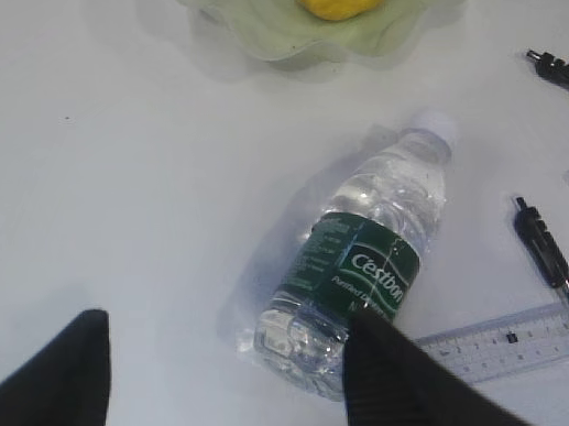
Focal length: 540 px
[request] sideways offset the ruler vs gripper
[reply] Right by 163mm
[request] How far left/right must the TCP travel to sit in line with the bottle?
[reply] Right by 67mm
[request] Is the separation between the black pen at x=531, y=228 and the tool tip below 200mm? True or false?
[reply] False
[request] How far must I push the gripper forward so the fingertips line up with the bottle?
[reply] Approx. 145mm
[request] How far should I advance the hand so its fingertips are level with the ruler?
[reply] Approx. 160mm
